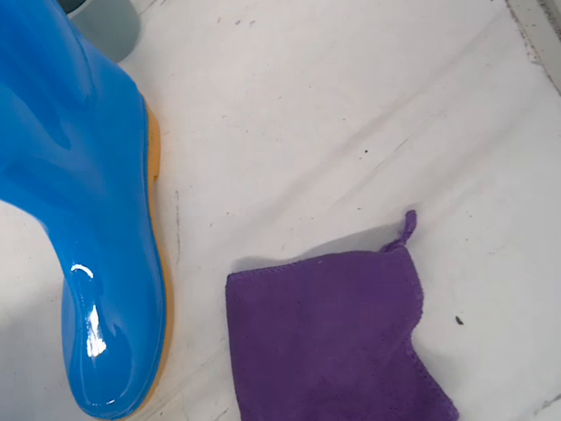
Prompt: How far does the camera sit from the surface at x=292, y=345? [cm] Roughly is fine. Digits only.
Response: 29

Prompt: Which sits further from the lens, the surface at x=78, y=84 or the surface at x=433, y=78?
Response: surface at x=433, y=78

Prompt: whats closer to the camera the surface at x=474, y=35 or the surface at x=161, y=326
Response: surface at x=161, y=326

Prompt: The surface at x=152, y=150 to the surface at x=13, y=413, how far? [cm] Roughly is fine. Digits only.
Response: 23

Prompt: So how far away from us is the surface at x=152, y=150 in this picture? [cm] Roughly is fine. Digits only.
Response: 36

